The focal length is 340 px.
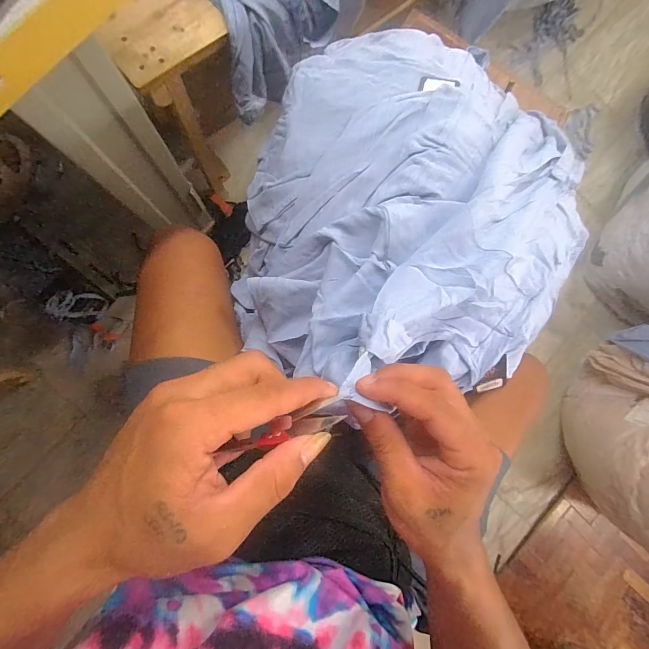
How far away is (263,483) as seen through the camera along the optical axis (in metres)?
0.169

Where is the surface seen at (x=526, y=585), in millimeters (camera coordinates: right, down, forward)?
(602, 778, 1021)

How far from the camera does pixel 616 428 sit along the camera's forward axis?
2.800ft

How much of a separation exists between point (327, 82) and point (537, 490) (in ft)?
3.922

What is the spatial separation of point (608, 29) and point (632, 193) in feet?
1.935

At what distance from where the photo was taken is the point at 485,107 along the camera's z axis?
0.402 m

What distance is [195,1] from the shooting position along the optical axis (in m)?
0.523

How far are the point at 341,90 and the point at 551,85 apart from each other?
109.7 centimetres

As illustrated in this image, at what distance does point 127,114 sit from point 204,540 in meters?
0.514

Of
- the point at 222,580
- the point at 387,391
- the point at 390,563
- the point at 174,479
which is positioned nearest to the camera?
the point at 174,479

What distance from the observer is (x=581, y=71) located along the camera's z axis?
112.0cm

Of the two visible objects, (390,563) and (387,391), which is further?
(390,563)

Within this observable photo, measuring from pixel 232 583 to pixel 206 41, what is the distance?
2.314ft

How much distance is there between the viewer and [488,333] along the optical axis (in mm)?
381

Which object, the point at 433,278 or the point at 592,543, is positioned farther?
the point at 592,543

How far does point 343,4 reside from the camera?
24.79 inches

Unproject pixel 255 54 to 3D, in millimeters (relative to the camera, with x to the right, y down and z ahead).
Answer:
(-113, -445, 565)

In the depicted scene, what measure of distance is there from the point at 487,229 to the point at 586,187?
1.100 metres

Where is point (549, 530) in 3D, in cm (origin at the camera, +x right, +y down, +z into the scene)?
(68.4, 62.7, 104.2)

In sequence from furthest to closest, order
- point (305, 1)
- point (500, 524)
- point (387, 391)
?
1. point (500, 524)
2. point (305, 1)
3. point (387, 391)

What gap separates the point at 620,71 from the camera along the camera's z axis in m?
1.135

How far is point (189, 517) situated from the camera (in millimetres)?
158
